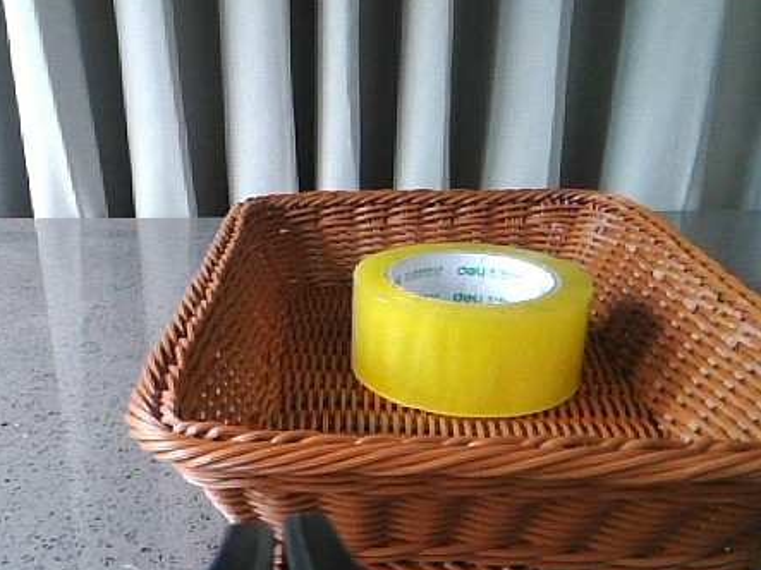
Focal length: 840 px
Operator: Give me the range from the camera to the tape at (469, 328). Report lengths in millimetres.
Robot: 364 mm
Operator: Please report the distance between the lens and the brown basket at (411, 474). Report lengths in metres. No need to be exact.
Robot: 0.24 m
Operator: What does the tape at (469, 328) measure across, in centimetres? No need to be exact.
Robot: 11 cm
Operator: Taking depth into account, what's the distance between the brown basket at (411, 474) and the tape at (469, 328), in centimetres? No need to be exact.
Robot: 14 cm
